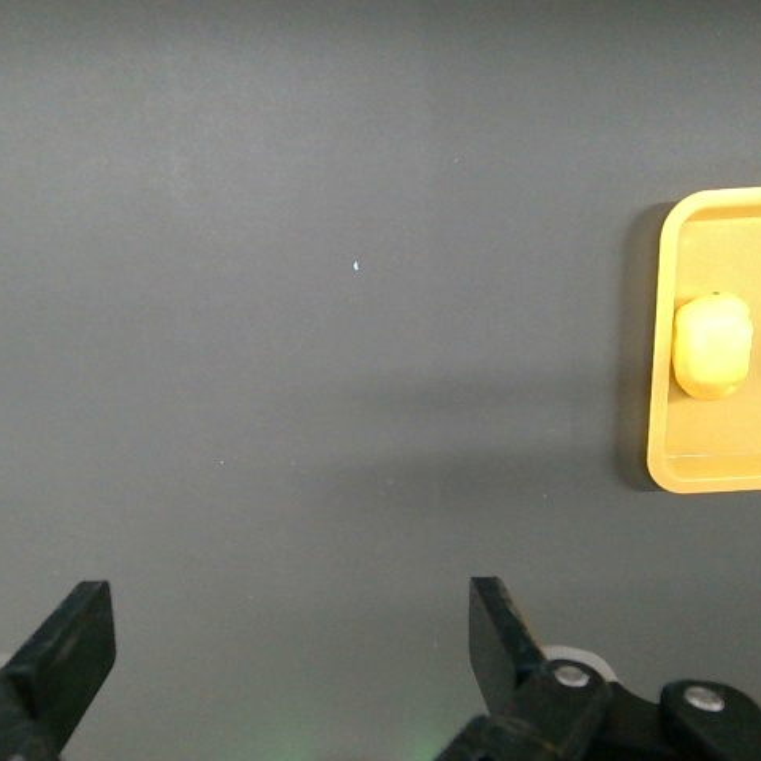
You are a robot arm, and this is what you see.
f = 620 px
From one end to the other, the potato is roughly 8.8 cm.
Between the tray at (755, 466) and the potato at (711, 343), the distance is 14.8 cm.
